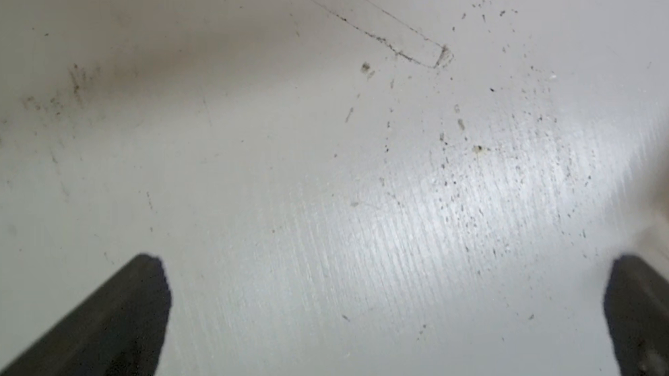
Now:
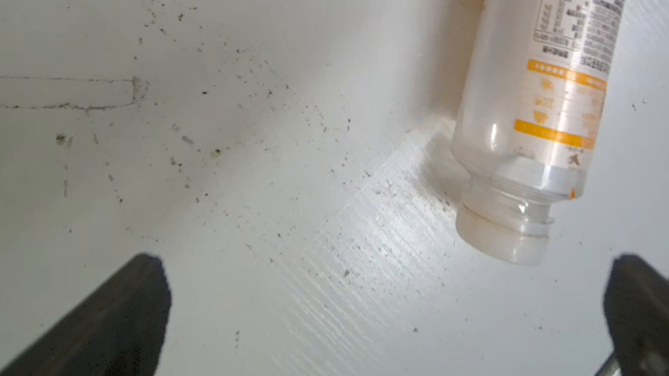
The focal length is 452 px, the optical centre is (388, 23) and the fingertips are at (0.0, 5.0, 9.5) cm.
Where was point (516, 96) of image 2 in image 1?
out of view
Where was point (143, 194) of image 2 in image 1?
[406, 154]
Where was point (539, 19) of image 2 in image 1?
out of view
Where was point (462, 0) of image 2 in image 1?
out of view
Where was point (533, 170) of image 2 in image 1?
out of view
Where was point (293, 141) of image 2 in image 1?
[540, 171]
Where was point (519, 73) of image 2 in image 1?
out of view
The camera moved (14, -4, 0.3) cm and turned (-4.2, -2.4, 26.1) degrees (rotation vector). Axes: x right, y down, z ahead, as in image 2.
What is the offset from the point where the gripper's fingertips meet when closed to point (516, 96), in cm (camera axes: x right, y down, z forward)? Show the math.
In image 1: out of view, so can't triangulate
Estimated depth ~ 17.4 cm
Right of the camera ~ 4.9 cm
Down from the camera ~ 2.6 cm
Offset = (right, down, depth) - fingertips = (4.9, 2.6, 17.4) - (0.0, 5.0, 9.5) = (4.9, -2.4, 7.9) cm
Between the fingers? no
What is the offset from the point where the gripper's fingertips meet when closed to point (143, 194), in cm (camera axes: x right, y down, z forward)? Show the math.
In image 1: (406, 154)
Lens distortion: small
Without the rotation = (406, 154) rotated by (4.2, 2.4, -26.1) degrees = (472, 95)
Shift in x = 472 - 143 = 329 px
Pixels from centre = 472 - 388 = 84 px
Depth = (focal length * move right - pixels from centre * move ahead) / shift = (452 * 14 - 84 * 0.3) / 329 = (6328 - 25.2) / 329 = 6302.8 / 329 = 19.2 cm
Right of the camera ~ -10.5 cm
Down from the camera ~ 6.8 cm
Offset = (right, down, depth) - fingertips = (-10.5, 6.8, 19.2) - (0.0, 5.0, 9.5) = (-10.5, 1.8, 9.7) cm
Between the fingers? no
